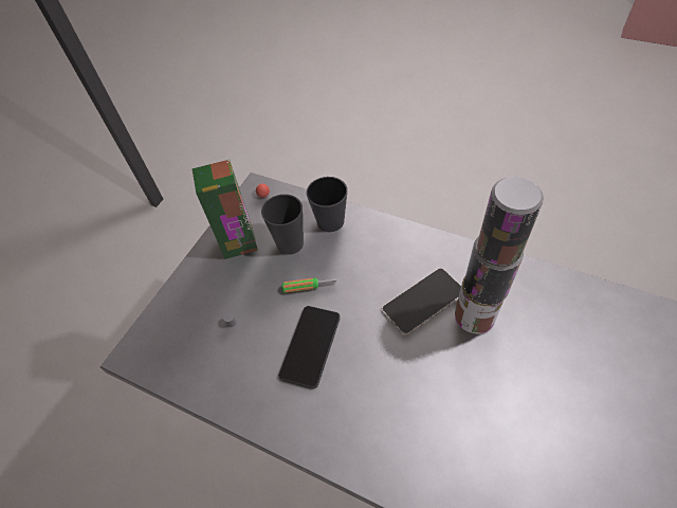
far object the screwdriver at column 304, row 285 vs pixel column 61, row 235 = pixel column 61, row 235
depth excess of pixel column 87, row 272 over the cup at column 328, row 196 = 1119 millimetres
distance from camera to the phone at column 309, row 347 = 891 millimetres
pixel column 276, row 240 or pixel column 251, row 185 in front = pixel column 276, row 240
